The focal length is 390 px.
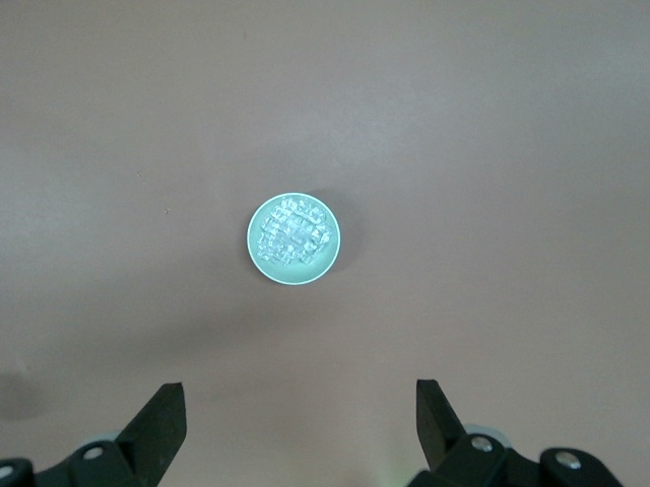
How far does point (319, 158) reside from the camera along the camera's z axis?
1.966 ft

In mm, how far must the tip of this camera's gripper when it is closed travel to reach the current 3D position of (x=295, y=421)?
559

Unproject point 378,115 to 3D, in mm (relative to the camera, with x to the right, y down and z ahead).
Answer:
(77, -197, 593)

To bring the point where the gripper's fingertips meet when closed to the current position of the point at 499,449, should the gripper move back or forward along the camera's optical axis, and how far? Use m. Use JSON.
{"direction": "back", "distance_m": 0.062}

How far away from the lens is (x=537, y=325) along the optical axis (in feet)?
2.167

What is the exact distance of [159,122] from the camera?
1.896ft

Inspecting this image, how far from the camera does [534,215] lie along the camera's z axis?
2.066 feet

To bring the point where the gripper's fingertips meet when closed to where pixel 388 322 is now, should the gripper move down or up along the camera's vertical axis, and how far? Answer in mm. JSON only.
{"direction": "down", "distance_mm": 67}

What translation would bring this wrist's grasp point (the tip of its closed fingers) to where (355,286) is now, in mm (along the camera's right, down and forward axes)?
(57, 7, 470)

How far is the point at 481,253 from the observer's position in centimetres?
63.5

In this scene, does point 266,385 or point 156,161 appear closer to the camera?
point 156,161

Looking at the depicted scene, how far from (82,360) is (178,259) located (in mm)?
233

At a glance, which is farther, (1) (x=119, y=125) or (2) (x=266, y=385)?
(2) (x=266, y=385)

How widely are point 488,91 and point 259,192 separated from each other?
0.381 meters

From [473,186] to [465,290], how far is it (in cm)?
17.0

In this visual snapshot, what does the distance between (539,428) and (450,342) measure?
0.241 metres

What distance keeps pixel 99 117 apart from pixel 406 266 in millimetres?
517

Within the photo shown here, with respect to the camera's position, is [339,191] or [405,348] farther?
[405,348]

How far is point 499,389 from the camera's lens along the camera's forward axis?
0.676 m

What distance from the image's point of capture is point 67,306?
2.018 feet

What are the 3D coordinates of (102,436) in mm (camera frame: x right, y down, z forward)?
(-378, 322, 653)

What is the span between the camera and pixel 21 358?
0.625 meters

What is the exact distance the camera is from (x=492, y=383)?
0.673 metres

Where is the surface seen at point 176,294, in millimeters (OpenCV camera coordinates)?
(-239, 79, 620)

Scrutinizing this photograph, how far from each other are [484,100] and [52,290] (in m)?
0.733
